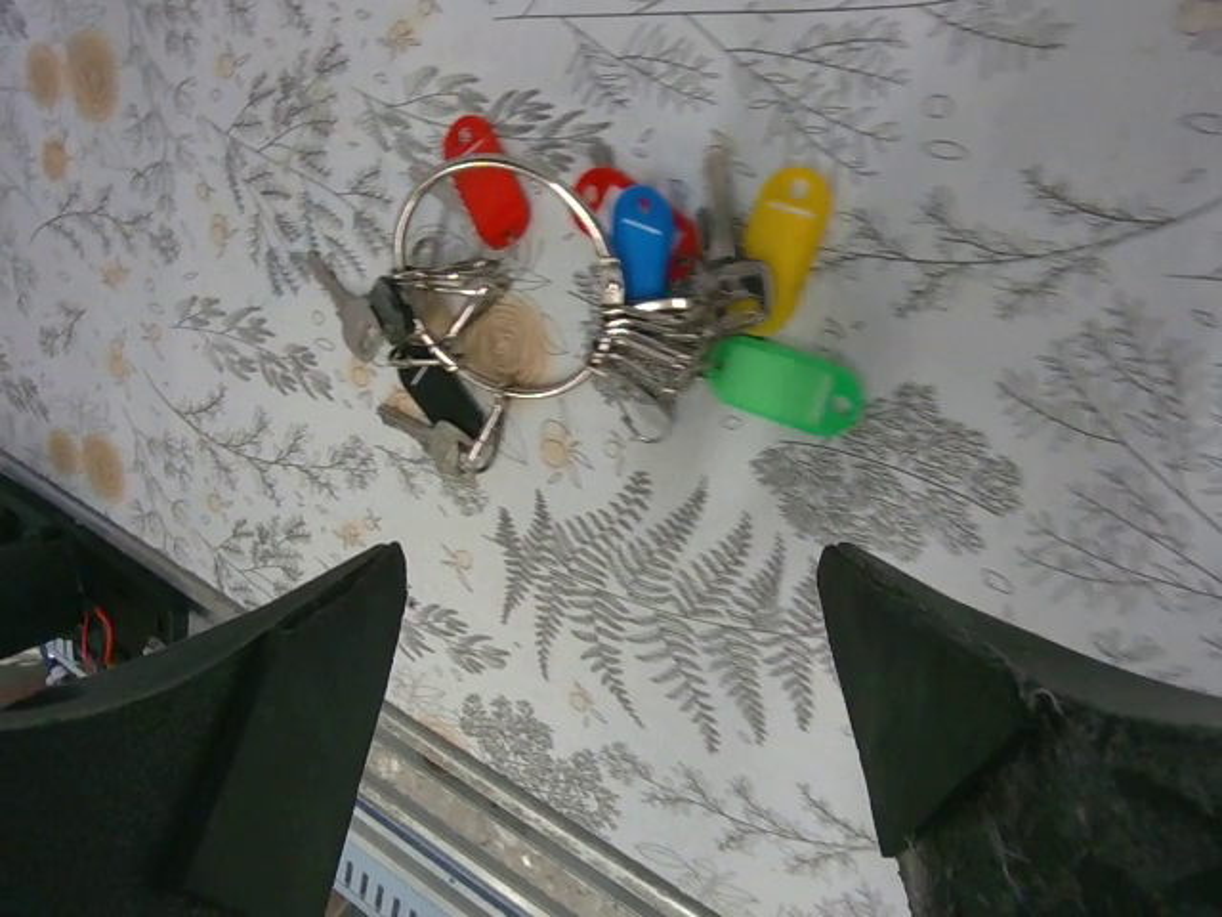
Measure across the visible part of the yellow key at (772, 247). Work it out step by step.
Actual size: about 2.1 cm
Edges: (746, 237), (811, 263)
Size in pixels = sqrt((811 - 746)^2 + (263 - 237)^2) = 70 px
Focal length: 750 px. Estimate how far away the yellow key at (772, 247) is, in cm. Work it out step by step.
Distance = focal length * actual size / size in pixels = 750 * 2.1 / 70 = 22.5 cm
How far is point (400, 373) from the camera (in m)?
0.297
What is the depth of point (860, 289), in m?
0.214
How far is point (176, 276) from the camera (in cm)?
35.3
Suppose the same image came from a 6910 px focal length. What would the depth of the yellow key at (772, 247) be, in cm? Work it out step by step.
Distance = focal length * actual size / size in pixels = 6910 * 2.1 / 70 = 207.3 cm
